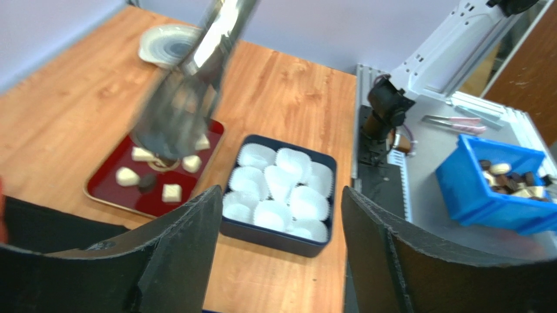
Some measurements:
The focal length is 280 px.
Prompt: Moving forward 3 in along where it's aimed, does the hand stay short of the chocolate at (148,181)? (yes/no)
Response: yes

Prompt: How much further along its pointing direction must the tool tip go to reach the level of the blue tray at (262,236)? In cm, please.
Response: 10.8

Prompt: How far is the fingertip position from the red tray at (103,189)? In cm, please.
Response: 42.9

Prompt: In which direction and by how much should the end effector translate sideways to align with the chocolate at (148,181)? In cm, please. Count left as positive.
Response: 22.7

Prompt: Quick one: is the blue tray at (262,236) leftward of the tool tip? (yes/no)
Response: yes

